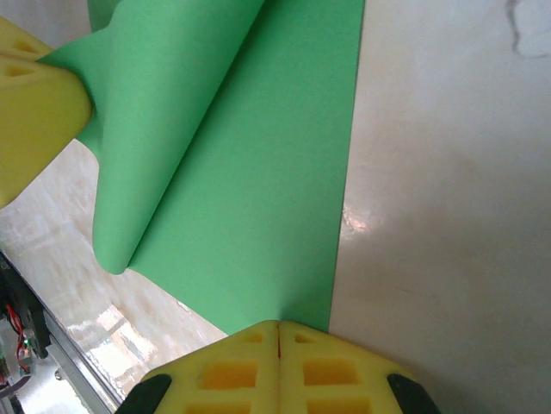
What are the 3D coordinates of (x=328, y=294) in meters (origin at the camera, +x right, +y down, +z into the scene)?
(0.012, 0.019, 0.079)

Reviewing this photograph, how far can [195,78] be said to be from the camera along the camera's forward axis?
66 millimetres

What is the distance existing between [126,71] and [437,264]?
0.071m

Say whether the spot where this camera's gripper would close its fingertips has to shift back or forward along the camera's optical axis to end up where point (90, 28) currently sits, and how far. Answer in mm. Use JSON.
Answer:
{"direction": "forward", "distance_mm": 21}

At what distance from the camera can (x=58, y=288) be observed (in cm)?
24.7

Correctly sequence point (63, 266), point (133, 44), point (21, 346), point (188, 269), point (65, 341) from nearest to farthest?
point (133, 44) < point (188, 269) < point (63, 266) < point (65, 341) < point (21, 346)

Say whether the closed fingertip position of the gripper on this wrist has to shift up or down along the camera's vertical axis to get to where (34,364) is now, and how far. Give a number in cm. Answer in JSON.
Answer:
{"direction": "down", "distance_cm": 12.7}

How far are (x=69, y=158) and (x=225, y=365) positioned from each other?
0.453 feet

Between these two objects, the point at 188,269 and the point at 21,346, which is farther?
the point at 21,346

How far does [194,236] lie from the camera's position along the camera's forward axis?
0.349ft

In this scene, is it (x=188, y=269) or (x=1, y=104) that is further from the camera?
(x=188, y=269)

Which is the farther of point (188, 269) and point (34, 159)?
point (188, 269)

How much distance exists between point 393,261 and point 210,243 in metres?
0.056

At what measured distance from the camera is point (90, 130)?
10.9 cm

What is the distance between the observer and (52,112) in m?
0.091

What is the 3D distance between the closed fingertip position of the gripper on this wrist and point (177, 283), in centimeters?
4.8

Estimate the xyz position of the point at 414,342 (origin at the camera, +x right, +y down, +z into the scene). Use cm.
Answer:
(2.8, 2.7, 6.8)

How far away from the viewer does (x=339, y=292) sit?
0.077 m

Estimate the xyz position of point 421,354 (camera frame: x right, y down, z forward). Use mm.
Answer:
(29, 29, 68)

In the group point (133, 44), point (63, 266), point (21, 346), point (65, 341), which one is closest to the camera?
point (133, 44)

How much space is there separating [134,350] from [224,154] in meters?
0.140

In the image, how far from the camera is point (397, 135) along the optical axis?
59 mm

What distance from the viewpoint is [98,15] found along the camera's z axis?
109 millimetres

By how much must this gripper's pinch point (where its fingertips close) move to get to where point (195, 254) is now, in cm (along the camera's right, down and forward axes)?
(-2.6, -2.1, 1.6)

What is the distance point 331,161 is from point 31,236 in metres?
0.275

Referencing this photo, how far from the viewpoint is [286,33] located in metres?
0.065

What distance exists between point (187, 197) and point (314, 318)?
51 mm
